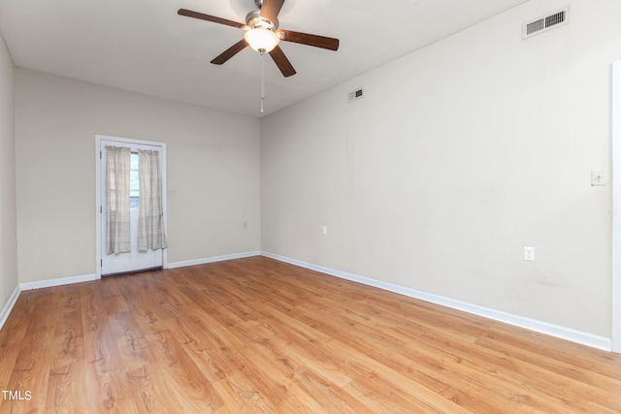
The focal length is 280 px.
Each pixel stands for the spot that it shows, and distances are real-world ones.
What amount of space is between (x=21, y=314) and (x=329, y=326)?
3.15 meters

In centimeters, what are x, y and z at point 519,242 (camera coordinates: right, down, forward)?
(190, 33, 255)

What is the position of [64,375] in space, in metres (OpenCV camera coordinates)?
(-1.63, 1.12, 1.86)

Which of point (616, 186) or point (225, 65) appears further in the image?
point (225, 65)

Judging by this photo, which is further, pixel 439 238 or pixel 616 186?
pixel 439 238

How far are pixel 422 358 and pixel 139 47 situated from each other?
4.14 meters

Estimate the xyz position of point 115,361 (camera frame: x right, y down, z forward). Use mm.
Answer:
(-1409, 1117, 2027)

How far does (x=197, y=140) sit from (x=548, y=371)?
5426 mm

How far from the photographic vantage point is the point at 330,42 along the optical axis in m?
2.40

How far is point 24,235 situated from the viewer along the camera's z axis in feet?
12.0

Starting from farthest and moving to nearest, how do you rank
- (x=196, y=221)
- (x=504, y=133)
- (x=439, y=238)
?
(x=196, y=221), (x=439, y=238), (x=504, y=133)

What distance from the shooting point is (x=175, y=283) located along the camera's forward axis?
3949 mm

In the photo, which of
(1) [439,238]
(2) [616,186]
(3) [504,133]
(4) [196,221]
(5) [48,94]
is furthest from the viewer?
(4) [196,221]

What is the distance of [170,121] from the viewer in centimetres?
482

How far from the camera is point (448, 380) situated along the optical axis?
1.79m

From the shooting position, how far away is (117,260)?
438cm

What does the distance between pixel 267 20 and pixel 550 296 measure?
325 centimetres

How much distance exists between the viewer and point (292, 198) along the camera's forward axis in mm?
5129

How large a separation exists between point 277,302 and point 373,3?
3.13m

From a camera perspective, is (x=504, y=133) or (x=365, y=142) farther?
(x=365, y=142)

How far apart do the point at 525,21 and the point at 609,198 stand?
1645 millimetres

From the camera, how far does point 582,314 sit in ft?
7.34

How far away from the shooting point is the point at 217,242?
539 centimetres
